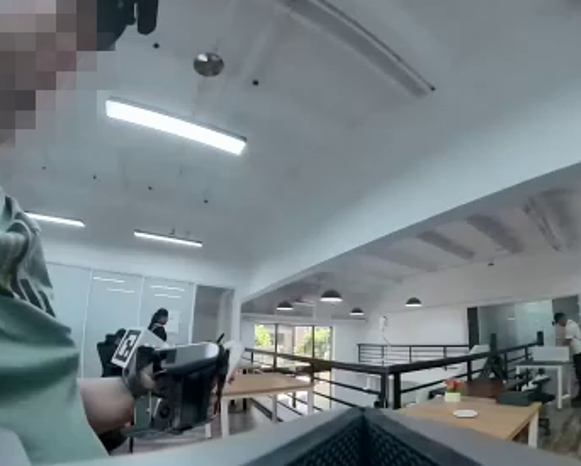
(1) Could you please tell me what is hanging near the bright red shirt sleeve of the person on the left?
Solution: The sleeve of the person on the left is actually green, not red.
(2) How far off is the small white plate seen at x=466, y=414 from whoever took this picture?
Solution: Looks like 104 centimetres.
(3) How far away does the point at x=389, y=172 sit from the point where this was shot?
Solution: I'd estimate 235 centimetres.
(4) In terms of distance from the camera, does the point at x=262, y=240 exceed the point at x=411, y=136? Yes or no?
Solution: yes
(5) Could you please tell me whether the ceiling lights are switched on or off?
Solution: The long ceiling lights are switched on.
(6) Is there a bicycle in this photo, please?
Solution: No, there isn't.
